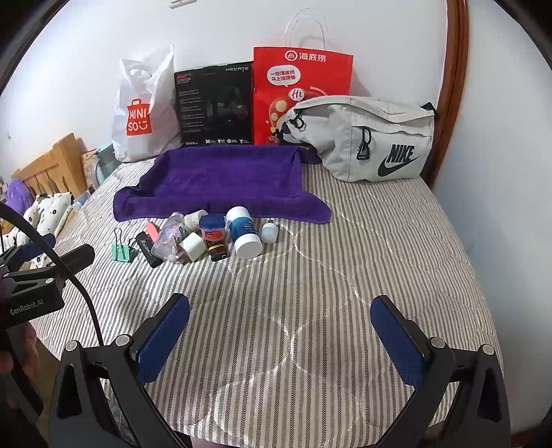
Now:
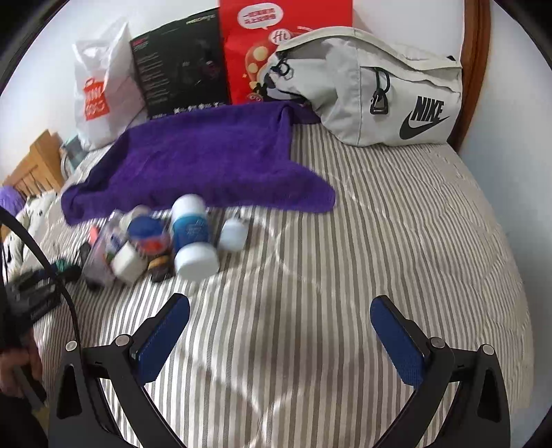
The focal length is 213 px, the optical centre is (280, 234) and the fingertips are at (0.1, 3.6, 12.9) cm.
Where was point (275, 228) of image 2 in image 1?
[294, 230]
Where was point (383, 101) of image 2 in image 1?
[366, 150]
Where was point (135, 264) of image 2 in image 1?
[200, 246]
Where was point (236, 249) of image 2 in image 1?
[271, 241]
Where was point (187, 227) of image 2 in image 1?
[242, 225]
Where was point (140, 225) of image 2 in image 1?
[206, 221]
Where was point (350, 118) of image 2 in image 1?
[342, 162]
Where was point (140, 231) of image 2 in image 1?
[207, 224]
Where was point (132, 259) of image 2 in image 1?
[199, 242]
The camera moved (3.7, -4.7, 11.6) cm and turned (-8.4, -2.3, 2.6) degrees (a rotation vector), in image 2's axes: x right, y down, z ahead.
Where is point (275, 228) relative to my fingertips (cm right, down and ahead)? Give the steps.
In image 1: (294, 230)
Lens distortion: small
Without the rotation = (294, 230) rotated by (8.4, 2.3, -2.6) degrees = (302, 198)
Parallax in y = 198 − 228 = -30 px
Pixels from centre = 198 − 234 = -36 px
Depth = (focal length × move down − pixels from centre × move ahead) / parallax = (213 × (-4.7) − (-36) × 11.6) / (-30) = (-1001.1 − (-417.6)) / (-30) = -583.5 / (-30) = 19.4 cm
Right of the camera = (x − centre x) × depth / focal length = (275 − 280) × 19.4 / 213 = -0.5 cm
Down from the camera = (y − centre y) × depth / focal length = (228 − 234) × 19.4 / 213 = -0.5 cm
From the fingertips = (right, down, depth) − fingertips = (-0.5, -0.5, 19.4) − (0.1, 3.6, 12.9) = (-0.6, -4.1, 6.5) cm
Is that point where the fingertips would close? no
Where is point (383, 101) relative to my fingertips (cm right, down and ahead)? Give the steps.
In image 1: (366, 150)
Lens distortion: too large to triangulate
Depth ≈ 21.5 cm
Right of the camera ≈ 13.6 cm
Down from the camera ≈ -17.5 cm
From the fingertips = (right, down, depth) − fingertips = (13.6, -17.5, 21.5) − (0.1, 3.6, 12.9) = (13.5, -21.1, 8.6) cm
Is that point where the fingertips would close? no
